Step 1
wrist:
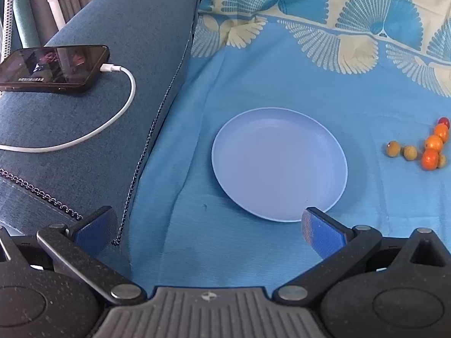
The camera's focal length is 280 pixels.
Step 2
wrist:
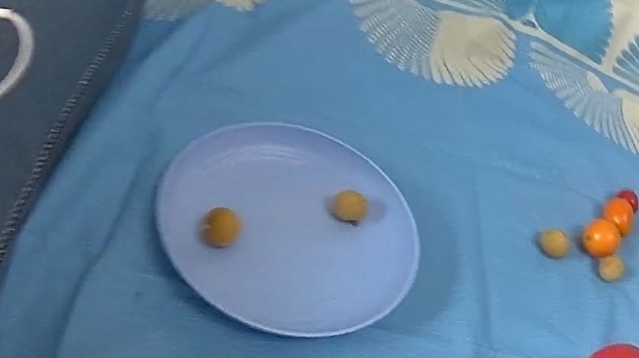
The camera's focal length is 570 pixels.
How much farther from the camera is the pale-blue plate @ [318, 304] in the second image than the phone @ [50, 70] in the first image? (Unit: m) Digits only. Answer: 0.122
